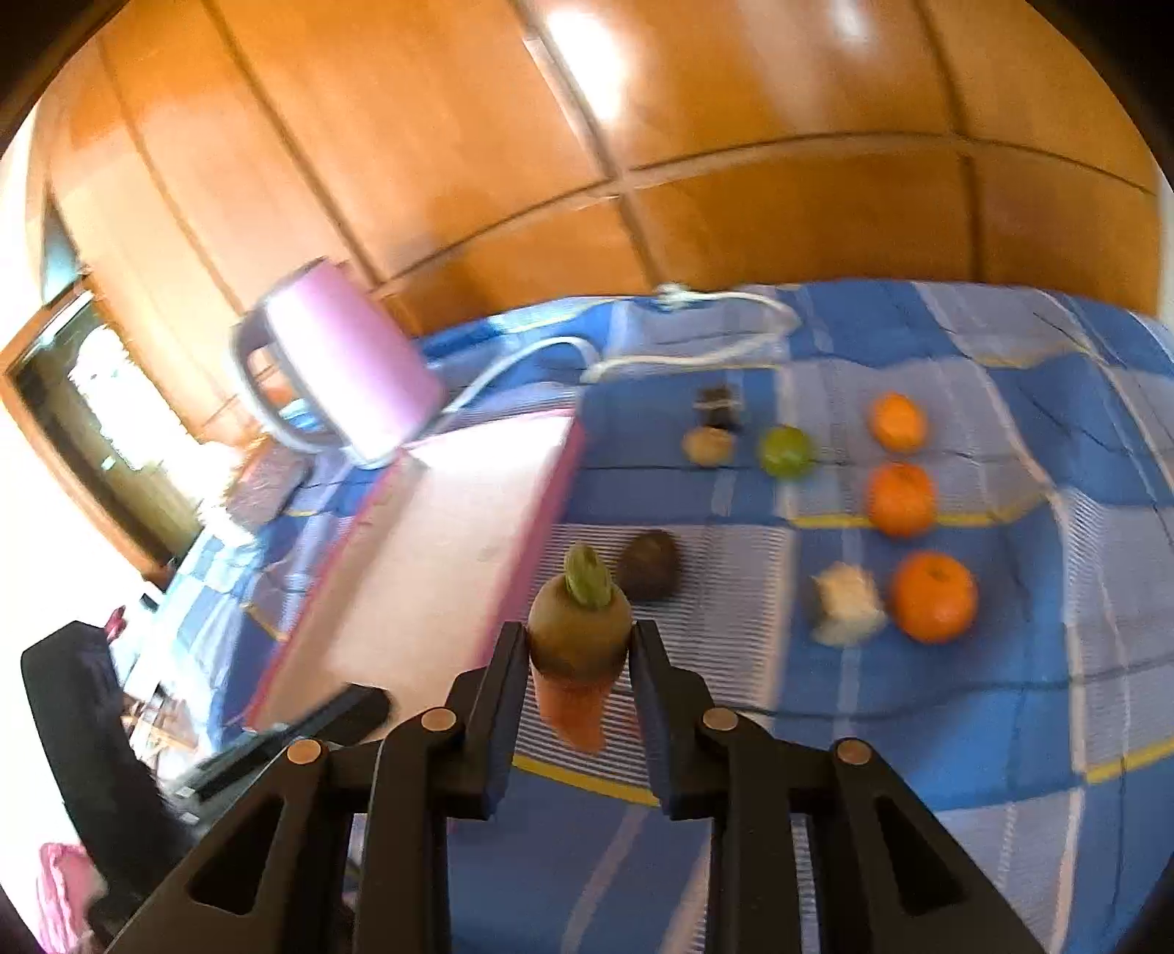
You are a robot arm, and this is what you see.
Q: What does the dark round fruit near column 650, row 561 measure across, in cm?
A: 3.3 centimetres
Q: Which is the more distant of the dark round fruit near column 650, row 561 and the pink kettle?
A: the pink kettle
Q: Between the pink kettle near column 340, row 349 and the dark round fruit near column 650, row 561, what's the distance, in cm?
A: 37.6 centimetres
